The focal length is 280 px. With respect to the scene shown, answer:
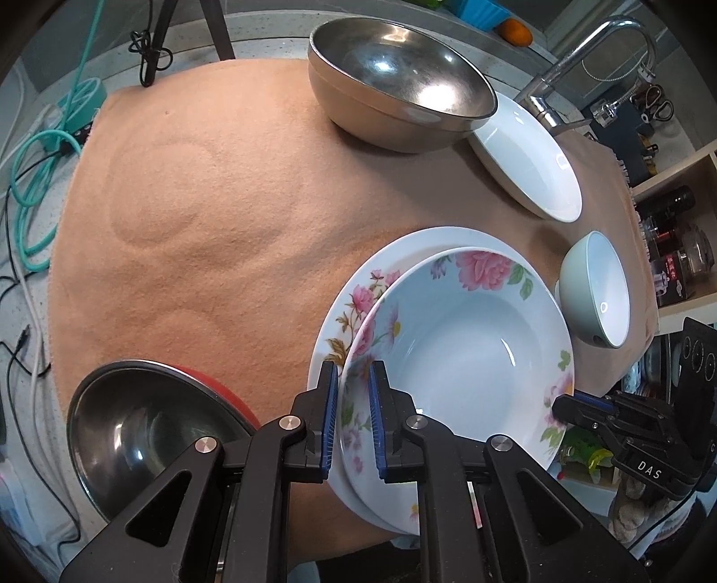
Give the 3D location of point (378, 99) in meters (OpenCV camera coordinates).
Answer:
(0.013, -0.107, 0.120)

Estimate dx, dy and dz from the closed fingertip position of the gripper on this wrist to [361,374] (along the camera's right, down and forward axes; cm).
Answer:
(0.4, 0.1, -0.5)

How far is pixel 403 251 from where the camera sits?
0.489ft

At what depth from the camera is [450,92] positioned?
17.4cm

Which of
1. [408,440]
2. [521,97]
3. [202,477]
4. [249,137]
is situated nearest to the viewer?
[202,477]

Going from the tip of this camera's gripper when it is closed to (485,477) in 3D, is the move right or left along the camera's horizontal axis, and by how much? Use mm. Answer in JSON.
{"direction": "right", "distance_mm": 38}

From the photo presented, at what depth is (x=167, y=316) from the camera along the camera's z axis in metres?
0.135

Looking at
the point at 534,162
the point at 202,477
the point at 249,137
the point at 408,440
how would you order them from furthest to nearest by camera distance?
the point at 534,162, the point at 249,137, the point at 408,440, the point at 202,477

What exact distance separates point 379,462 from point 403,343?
0.084 metres

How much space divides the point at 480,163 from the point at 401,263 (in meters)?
0.161

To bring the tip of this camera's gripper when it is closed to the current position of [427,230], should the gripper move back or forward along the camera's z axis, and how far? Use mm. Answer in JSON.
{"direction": "forward", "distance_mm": 24}

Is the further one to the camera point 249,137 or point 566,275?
point 566,275

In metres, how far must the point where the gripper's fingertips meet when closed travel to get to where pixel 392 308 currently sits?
0.035

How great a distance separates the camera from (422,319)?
0.150 meters

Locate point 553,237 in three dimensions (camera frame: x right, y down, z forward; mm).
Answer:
(214, -65, 233)

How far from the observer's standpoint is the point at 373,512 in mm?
107

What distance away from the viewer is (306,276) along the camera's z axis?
160 millimetres

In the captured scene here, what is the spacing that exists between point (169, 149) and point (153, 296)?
113mm

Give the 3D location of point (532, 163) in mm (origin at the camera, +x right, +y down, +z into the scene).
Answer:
(211, -158, 246)

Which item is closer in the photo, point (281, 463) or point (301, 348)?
point (281, 463)

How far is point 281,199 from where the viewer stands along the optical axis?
0.537ft

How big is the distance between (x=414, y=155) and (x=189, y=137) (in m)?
0.180

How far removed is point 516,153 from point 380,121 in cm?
20.7

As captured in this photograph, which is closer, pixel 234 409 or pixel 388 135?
pixel 234 409

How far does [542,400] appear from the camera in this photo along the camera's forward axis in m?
0.159

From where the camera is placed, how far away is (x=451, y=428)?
153 millimetres

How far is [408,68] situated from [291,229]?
0.584 ft
